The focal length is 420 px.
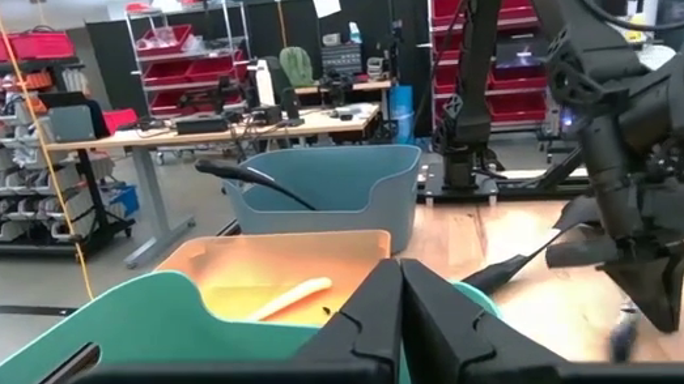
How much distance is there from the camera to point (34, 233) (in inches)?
122.17

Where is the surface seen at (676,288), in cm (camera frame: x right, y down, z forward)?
(30.7, 8.8, 36.6)

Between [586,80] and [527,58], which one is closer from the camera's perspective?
[586,80]

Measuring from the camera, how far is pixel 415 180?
0.602m

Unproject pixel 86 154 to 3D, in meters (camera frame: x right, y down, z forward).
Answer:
(-1.761, -0.256, 3.005)

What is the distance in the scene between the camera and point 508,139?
4.376m

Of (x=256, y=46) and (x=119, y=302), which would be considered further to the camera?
(x=256, y=46)

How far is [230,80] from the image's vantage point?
3355 millimetres

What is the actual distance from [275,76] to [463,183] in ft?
8.355

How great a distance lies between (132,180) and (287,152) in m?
3.428

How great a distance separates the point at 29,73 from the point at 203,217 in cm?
149.7

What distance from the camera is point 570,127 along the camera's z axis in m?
0.411

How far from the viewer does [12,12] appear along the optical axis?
15.443ft

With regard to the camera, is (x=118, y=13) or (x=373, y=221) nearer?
(x=373, y=221)

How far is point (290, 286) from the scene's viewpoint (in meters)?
0.543

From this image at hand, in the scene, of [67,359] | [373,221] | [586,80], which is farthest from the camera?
[373,221]

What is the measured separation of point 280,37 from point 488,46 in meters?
4.649

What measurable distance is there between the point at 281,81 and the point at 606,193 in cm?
298.1

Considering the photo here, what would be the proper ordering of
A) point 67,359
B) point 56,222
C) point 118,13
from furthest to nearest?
point 118,13, point 56,222, point 67,359

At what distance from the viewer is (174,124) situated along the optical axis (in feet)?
8.305

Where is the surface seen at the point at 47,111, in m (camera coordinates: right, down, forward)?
(-1.733, -0.473, 2.577)

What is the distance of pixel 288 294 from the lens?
49.5 centimetres

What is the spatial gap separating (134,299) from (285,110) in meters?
2.420
